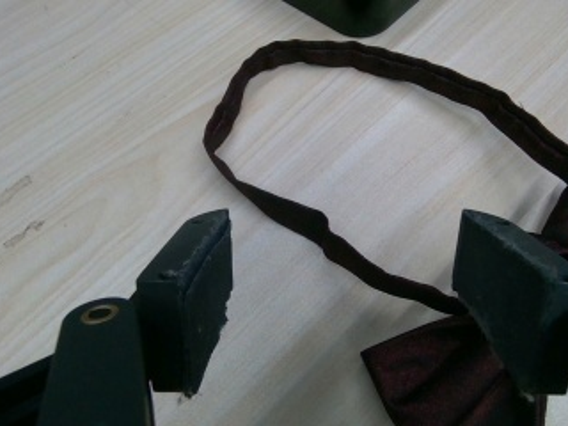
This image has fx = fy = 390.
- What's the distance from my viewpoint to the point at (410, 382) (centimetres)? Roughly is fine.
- Roughly 13 centimetres.
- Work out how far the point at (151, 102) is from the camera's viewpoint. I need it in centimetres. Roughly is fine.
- It's roughly 20 centimetres from the lens.
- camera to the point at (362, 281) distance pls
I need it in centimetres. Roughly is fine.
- 15 centimetres.
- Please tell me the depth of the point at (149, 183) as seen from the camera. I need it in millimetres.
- Close to 179 millimetres.
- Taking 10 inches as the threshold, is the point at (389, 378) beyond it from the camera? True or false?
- False
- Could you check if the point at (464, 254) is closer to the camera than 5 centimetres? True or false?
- False
